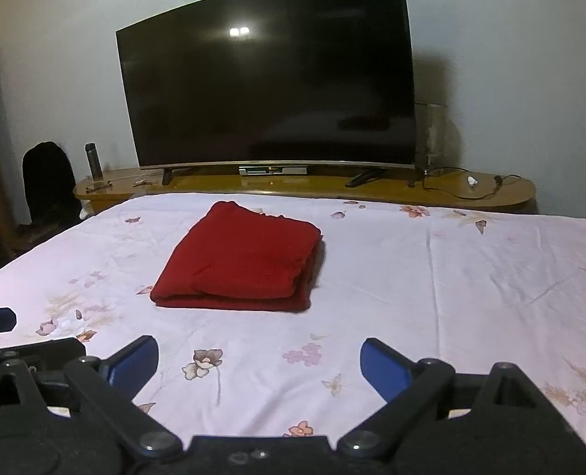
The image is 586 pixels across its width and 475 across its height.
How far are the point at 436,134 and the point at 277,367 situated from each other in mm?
1100

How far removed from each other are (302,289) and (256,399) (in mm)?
178

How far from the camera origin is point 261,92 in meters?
1.161

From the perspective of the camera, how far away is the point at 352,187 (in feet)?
3.710

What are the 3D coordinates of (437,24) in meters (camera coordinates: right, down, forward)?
(0.574, -0.827, 1.069)

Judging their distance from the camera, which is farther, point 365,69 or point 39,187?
point 39,187

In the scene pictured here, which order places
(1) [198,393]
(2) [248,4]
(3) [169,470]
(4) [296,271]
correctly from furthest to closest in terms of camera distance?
1. (2) [248,4]
2. (4) [296,271]
3. (1) [198,393]
4. (3) [169,470]

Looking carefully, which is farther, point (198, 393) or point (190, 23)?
point (190, 23)

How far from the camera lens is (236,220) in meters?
0.599

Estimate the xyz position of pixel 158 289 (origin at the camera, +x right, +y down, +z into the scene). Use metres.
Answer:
(-0.191, 0.073, 0.466)

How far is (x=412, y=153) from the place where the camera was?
1103mm

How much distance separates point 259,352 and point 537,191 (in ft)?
4.611

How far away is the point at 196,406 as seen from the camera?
1.023 ft

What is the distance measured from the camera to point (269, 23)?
3.364ft

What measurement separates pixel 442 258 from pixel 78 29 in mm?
2155

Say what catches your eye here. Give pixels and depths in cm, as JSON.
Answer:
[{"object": "dark bottle", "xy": [93, 160], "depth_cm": 165.7}, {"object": "red garment", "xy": [242, 264], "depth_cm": 48.1}, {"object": "pink floral bedsheet", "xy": [479, 269], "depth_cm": 48.9}]

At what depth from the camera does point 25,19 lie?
149.9 centimetres

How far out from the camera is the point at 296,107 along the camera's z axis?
115.3cm
